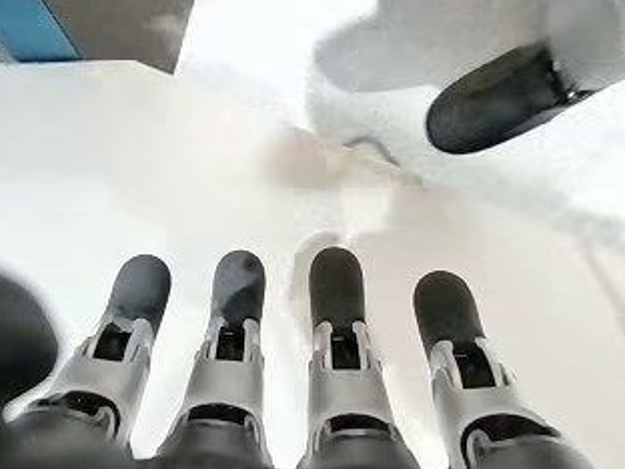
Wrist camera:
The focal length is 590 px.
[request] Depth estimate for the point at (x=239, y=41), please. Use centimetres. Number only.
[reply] 60
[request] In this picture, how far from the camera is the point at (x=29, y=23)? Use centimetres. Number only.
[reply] 40
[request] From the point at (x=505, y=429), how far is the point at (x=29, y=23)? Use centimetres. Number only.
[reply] 42
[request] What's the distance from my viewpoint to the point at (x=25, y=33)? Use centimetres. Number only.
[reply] 40
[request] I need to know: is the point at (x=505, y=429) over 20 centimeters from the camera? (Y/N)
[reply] N
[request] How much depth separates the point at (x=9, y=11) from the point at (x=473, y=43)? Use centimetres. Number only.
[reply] 19
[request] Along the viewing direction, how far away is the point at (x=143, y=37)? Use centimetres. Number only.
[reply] 60
